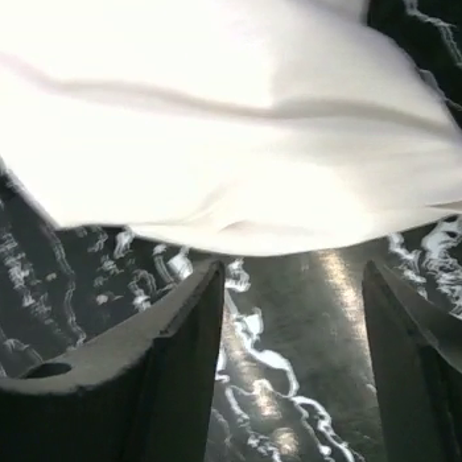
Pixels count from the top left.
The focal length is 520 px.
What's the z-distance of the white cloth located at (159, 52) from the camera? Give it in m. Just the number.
0.242
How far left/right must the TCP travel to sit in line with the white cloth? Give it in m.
left by 0.063
